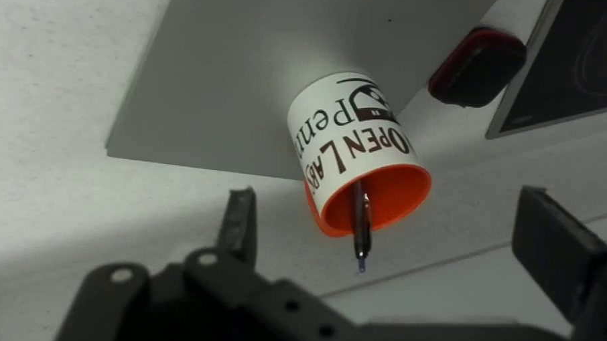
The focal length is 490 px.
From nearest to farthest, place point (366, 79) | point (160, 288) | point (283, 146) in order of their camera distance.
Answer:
point (160, 288), point (366, 79), point (283, 146)

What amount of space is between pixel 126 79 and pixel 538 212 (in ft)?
0.973

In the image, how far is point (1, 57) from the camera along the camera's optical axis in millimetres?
310

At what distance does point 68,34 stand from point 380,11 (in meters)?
0.214

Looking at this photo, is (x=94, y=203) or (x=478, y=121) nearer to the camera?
(x=94, y=203)

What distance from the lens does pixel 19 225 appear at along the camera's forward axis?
44.3cm

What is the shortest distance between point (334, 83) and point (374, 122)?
51 mm

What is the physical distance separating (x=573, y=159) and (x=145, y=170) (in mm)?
499

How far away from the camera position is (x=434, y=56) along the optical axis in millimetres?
406

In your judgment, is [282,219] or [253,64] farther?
[282,219]

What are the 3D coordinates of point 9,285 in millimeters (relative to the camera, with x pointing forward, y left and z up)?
(499, 300, -118)

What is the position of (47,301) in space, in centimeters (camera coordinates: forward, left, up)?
(49.3, 25.7, -13.1)

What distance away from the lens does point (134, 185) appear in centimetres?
44.6

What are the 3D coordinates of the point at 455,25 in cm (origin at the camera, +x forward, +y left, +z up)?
(38.5, -11.9, 11.5)

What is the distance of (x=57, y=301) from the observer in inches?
19.43

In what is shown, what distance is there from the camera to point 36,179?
40.5 cm

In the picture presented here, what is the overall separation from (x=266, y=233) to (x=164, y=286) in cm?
42.7

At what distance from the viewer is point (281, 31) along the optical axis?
341 mm

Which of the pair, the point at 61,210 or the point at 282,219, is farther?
the point at 282,219

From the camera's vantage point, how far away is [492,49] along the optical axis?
0.406 meters

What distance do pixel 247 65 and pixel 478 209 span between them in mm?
337

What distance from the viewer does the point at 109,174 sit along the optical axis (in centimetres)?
42.6

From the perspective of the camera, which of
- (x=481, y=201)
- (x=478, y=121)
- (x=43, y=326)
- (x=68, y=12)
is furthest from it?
(x=481, y=201)
